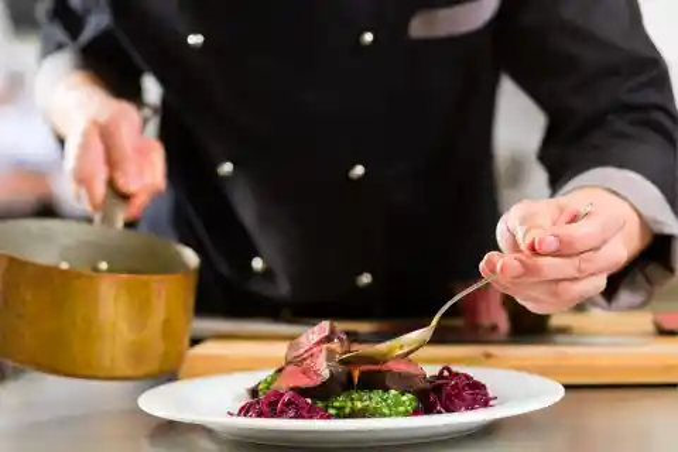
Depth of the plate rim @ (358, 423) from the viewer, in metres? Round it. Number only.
1.02
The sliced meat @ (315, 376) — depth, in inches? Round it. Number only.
43
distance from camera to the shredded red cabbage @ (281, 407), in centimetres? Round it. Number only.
107
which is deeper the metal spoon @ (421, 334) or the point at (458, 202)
point at (458, 202)
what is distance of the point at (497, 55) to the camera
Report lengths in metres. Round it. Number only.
1.57
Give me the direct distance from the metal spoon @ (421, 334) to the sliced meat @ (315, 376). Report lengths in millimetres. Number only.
84
